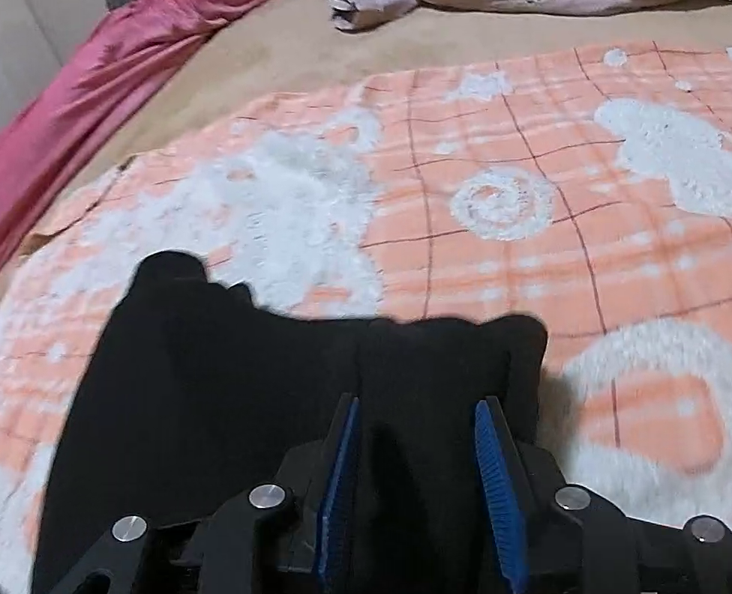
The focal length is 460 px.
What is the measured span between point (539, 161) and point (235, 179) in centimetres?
24.7

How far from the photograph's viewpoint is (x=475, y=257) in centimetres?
23.3

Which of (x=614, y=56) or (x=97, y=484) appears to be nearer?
(x=97, y=484)

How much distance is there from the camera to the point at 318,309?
0.805 feet

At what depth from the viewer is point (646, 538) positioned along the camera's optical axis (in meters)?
0.061

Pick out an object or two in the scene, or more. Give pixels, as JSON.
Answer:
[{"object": "pink quilt", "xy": [10, 164]}]

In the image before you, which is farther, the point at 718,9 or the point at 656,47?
the point at 718,9

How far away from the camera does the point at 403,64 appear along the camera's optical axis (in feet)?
1.486

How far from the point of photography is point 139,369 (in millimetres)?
189

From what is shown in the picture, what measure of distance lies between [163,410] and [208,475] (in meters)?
0.038

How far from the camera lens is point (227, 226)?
331mm

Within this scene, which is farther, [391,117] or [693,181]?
[391,117]

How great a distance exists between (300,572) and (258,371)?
0.388 ft

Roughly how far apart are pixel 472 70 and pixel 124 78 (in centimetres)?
73.3

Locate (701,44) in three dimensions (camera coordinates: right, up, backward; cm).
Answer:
(33.7, 26.6, -32.4)

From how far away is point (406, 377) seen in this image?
0.151 metres

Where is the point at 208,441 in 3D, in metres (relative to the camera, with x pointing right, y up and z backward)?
(-0.060, -0.054, -0.159)

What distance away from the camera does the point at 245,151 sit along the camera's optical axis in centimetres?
40.1
